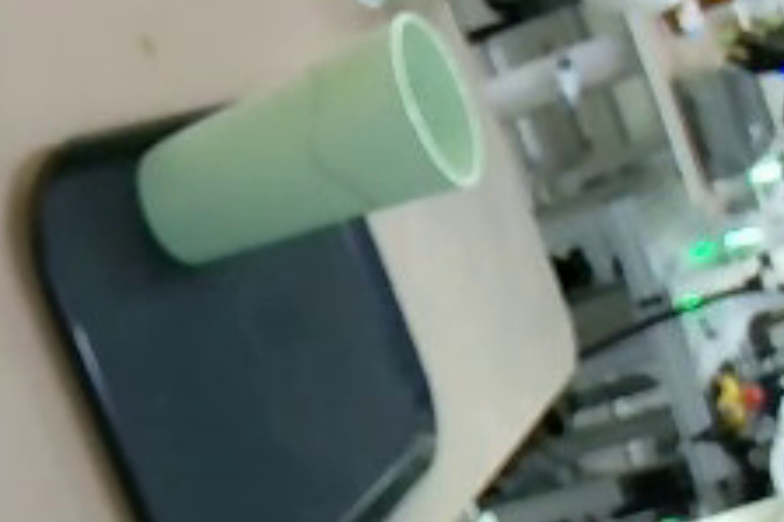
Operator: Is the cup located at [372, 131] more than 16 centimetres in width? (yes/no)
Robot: No
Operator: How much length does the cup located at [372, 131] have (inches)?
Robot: 6.8 inches
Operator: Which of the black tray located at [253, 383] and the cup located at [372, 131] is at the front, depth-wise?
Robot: The cup
